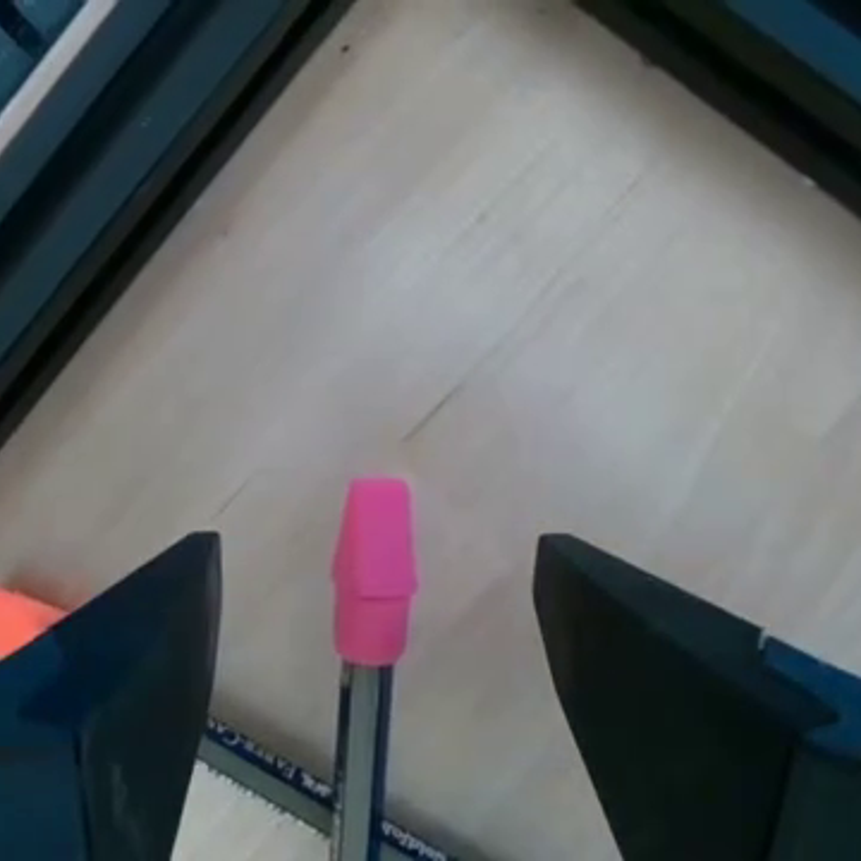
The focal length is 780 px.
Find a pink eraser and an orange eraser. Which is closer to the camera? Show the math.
Pink eraser: at (371, 570), depth: about 10.8 cm
Orange eraser: at (10, 618), depth: about 12.8 cm
Compare the depths: 10.8 < 12.8
Closer: pink eraser
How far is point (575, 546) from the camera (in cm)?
10.0
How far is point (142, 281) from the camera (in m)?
0.130
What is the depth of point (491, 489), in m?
0.123
